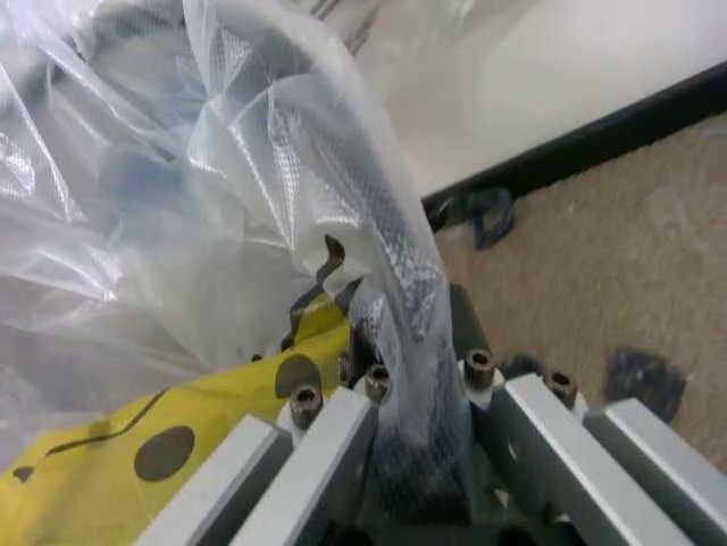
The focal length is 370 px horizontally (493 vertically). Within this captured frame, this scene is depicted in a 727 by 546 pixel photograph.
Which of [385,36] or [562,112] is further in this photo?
[562,112]

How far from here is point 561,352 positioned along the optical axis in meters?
0.39

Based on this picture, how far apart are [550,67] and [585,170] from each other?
0.12 meters

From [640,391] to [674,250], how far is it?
127 mm

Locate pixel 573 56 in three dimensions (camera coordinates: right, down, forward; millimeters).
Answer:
(238, -182, 407)

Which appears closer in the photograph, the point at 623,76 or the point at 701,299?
the point at 701,299

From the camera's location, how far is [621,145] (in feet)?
1.48

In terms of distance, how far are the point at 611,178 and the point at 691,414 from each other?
22.4 centimetres

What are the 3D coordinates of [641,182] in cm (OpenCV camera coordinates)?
(33.1, -8.1, 42.9)

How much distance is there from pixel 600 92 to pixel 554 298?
19.3 centimetres

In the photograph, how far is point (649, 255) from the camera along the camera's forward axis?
0.39 metres

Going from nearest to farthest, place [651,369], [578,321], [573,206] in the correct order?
[651,369] → [578,321] → [573,206]

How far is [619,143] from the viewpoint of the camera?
0.45 meters

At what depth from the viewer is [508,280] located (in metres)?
0.45

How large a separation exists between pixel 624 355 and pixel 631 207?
0.469 feet

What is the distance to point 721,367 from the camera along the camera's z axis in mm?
323

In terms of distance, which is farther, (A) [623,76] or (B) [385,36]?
(A) [623,76]

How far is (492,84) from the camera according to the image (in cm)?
42.5

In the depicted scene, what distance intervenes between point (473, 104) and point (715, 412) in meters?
0.32

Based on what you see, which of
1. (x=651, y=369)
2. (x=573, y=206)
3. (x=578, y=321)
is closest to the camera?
(x=651, y=369)

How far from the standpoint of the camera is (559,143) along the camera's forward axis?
0.47 m

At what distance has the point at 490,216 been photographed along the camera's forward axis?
485 millimetres

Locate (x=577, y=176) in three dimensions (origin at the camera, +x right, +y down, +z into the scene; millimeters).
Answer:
(280, -94, 470)
